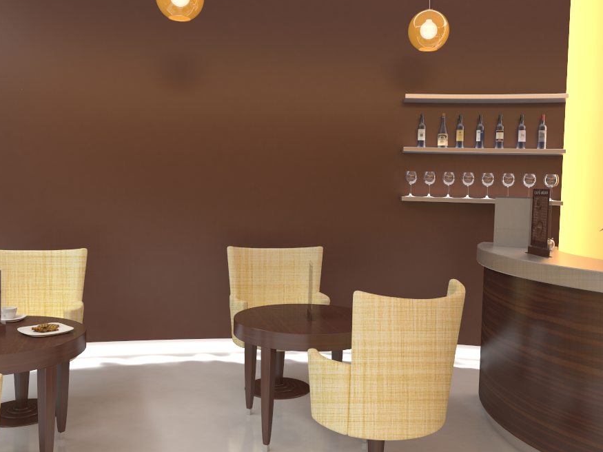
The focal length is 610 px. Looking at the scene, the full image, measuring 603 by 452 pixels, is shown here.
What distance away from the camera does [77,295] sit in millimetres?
4050

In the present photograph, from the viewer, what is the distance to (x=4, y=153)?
495 cm

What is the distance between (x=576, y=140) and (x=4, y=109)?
200 inches

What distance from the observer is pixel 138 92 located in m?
5.19

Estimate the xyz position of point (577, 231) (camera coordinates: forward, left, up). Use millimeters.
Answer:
(5804, -2646, -50)

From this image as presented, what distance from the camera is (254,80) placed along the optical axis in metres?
5.36

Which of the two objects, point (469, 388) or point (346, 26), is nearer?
point (469, 388)

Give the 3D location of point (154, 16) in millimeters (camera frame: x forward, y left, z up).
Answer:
(5178, 1238, 1766)

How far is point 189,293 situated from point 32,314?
1.49m

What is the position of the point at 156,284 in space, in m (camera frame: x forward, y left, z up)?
(5.33, 1.26, -0.51)

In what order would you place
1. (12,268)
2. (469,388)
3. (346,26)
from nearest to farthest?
(12,268) → (469,388) → (346,26)

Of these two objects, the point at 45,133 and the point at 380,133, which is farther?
the point at 380,133

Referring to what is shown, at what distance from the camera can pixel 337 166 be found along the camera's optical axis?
545 centimetres

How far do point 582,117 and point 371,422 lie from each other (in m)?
4.30

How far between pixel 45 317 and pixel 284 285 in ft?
5.88

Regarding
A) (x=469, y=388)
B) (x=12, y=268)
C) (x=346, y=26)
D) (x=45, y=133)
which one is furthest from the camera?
(x=346, y=26)

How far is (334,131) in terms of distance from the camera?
543cm

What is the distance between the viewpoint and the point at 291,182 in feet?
17.9

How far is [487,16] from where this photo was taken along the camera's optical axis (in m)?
5.24

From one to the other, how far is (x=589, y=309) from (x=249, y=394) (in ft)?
6.84

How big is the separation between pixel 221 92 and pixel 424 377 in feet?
11.3

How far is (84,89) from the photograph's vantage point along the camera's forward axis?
5.08m
